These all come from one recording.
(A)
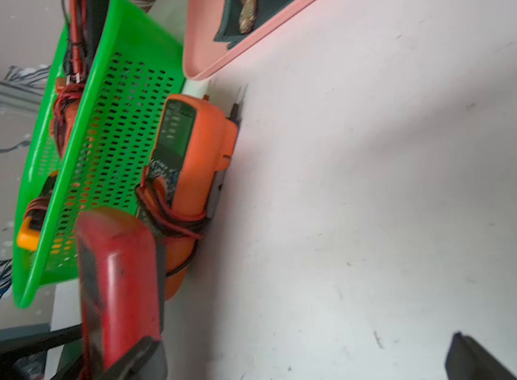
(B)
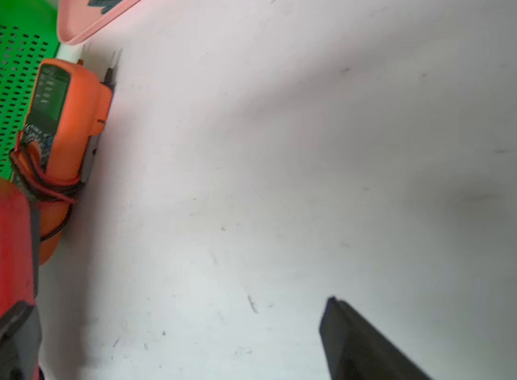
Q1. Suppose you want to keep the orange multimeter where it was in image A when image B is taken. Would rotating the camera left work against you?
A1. no

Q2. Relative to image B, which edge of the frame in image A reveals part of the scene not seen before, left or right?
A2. left

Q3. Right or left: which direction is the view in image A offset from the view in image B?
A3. left

